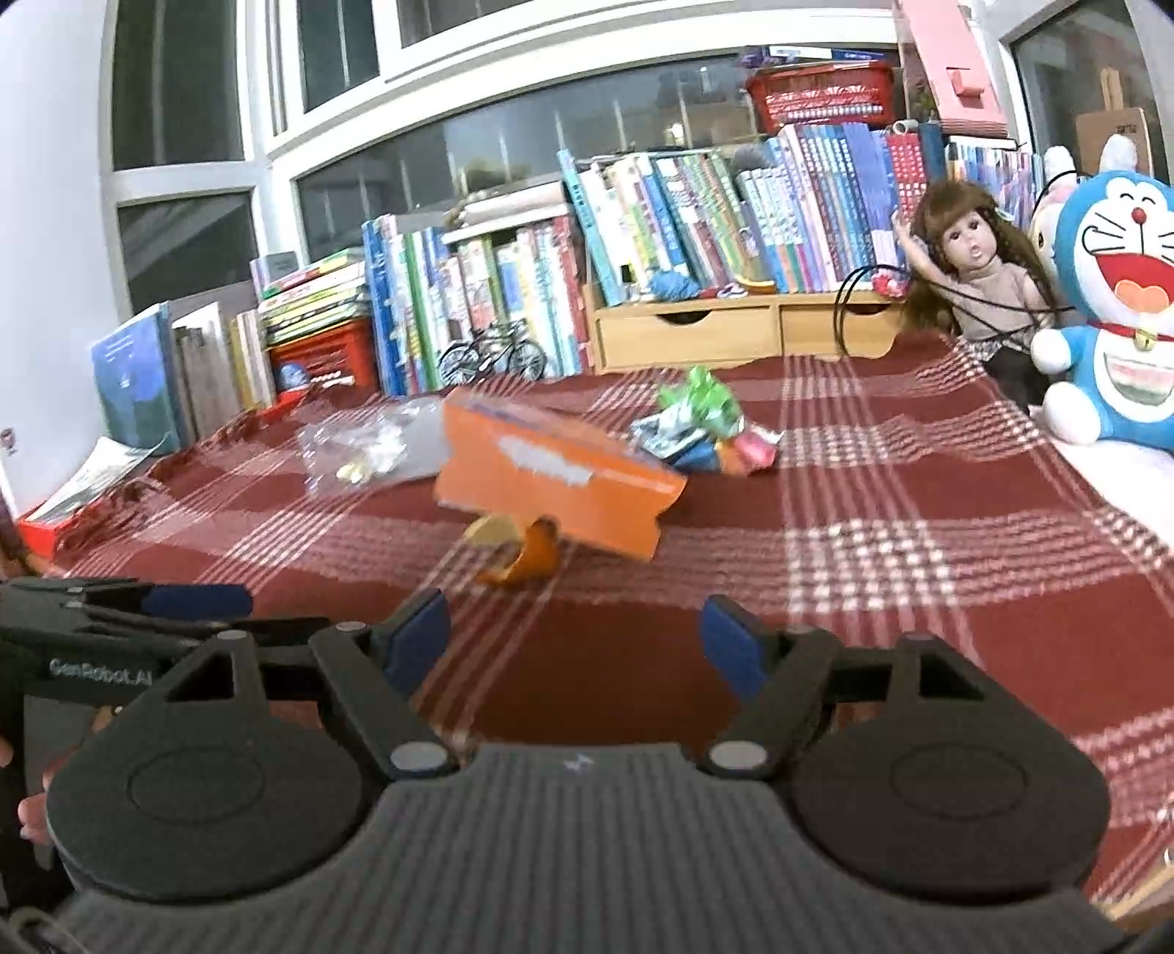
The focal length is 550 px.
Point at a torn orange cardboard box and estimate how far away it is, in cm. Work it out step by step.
Position in the image: (558, 478)
Opposite edges: (447, 444), (667, 509)
Size in pixels = sqrt((667 - 447)^2 + (509 - 444)^2) = 229 px
Real size: about 12.3 cm
Distance = focal length * real size / size in pixels = 550 * 12.3 / 229 = 29.5 cm
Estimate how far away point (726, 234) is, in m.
0.698
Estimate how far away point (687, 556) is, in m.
0.289
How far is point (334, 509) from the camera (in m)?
0.424
